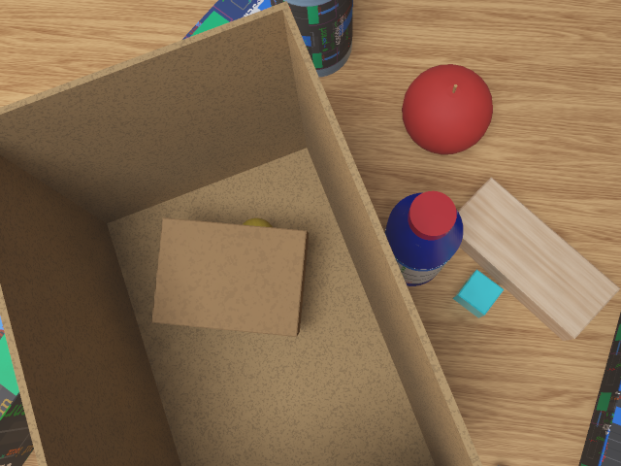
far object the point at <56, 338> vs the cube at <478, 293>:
cube at <478, 293>
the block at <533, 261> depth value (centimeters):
50.1
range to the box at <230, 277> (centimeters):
47.6
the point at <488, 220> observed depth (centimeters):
51.1
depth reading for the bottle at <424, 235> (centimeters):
40.2
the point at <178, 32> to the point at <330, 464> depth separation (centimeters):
10.0
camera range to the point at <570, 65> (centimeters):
57.0
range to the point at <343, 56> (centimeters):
56.6
